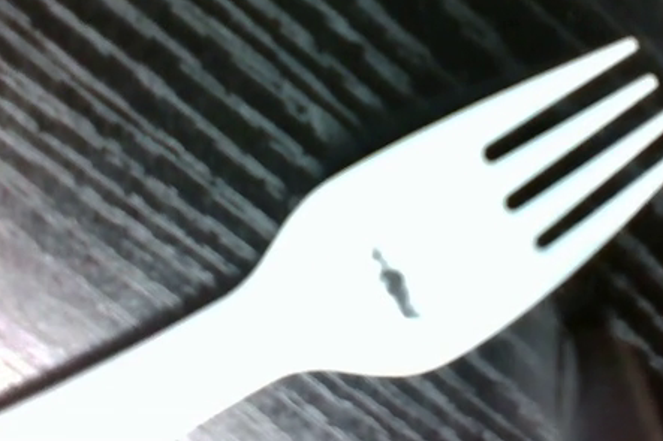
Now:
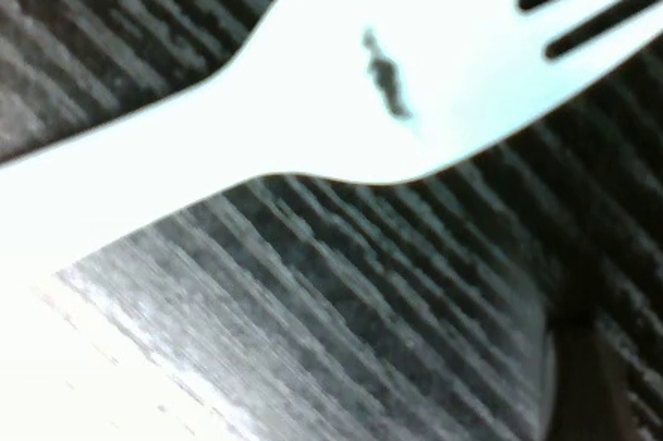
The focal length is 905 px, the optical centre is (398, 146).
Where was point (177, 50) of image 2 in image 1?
[185, 268]
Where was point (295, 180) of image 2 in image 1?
[308, 375]
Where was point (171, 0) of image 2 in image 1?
[175, 225]
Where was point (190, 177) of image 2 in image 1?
[207, 383]
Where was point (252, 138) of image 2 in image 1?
[260, 345]
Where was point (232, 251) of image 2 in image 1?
out of view
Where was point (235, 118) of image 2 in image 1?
[243, 329]
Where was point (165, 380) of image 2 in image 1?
out of view
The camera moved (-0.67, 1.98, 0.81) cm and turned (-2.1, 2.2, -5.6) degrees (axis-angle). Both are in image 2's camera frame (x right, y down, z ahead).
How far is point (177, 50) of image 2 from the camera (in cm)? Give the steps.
Same point in image 1: (185, 268)
Lens distortion: small
With the camera's turn undone = (185, 268) rotated by (2.1, -2.2, 5.6) degrees = (140, 212)
Shift in y = 212 - 50 = 162 px
Pixels from centre = 212 - 146 = 66 px
Depth = (focal length · move down - pixels from centre · move ahead) / shift = (905 · 1.98 - 66 · 0.81) / 162 = (1791.9 - 53.46) / 162 = 1738.44 / 162 = 10.7 cm
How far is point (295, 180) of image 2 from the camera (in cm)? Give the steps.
Same point in image 1: (308, 375)
Lens distortion: small
With the camera's turn undone = (308, 375) rotated by (2.1, -2.2, 5.6) degrees = (253, 330)
Shift in y = 330 - 180 = 150 px
Pixels from centre = 330 - 146 = 184 px
Depth = (focal length · move down - pixels from centre · move ahead) / shift = (905 · 1.98 - 184 · 0.81) / 150 = (1791.9 - 149.04) / 150 = 1642.86 / 150 = 11.0 cm
